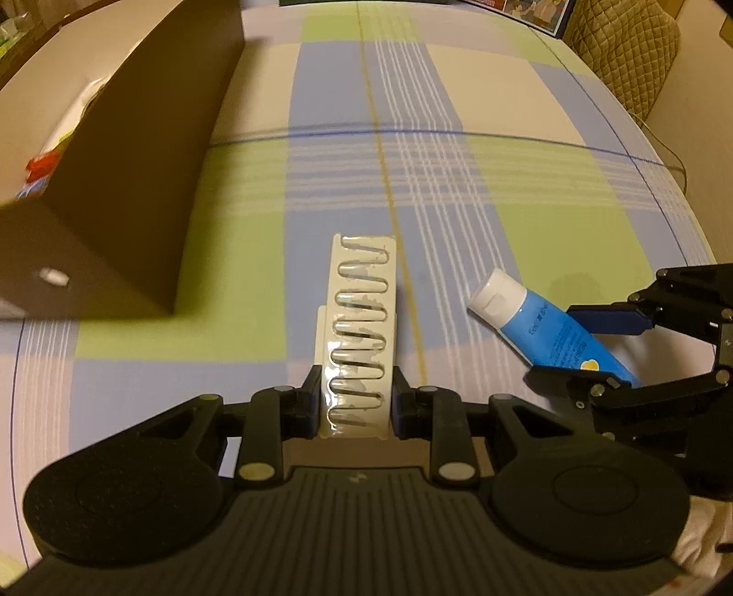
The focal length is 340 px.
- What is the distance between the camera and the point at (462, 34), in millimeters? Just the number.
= 328
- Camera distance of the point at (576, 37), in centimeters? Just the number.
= 42.9
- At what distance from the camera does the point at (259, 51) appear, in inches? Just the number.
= 11.1
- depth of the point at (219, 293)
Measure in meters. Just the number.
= 0.175
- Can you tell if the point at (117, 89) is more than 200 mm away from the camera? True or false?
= False.
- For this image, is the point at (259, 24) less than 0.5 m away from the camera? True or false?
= True.
